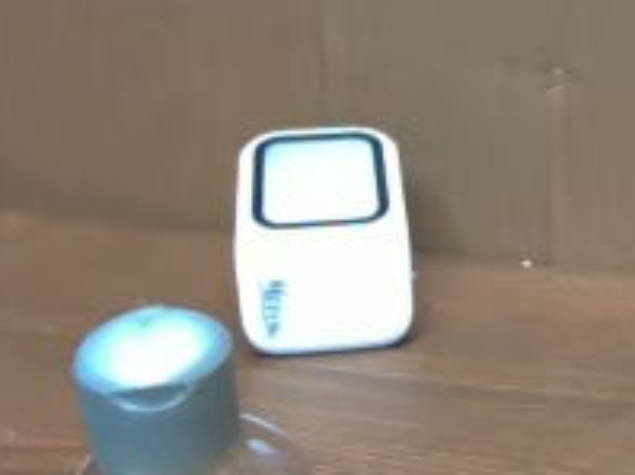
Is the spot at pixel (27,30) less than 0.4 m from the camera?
no

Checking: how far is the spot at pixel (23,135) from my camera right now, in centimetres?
Approximately 80.1 cm.

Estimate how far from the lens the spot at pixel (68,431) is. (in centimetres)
That's 51.3 cm.

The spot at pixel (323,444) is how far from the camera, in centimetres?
It's roughly 47.9 cm from the lens.

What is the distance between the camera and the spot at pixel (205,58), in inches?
Approximately 27.8 in.

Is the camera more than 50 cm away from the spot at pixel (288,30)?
yes

